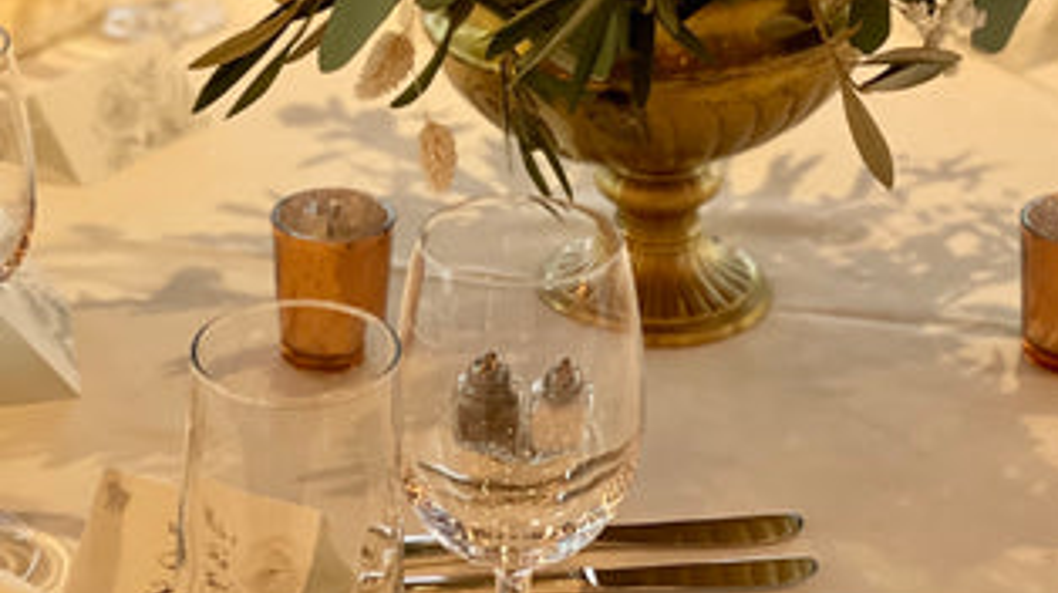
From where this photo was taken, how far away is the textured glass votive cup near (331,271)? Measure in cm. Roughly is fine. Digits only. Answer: 138
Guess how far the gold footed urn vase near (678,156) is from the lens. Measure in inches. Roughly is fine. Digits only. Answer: 55
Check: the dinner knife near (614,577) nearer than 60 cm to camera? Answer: no
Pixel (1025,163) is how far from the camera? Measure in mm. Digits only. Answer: 1576
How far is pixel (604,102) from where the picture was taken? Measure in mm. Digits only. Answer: 1363
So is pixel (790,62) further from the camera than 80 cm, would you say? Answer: yes
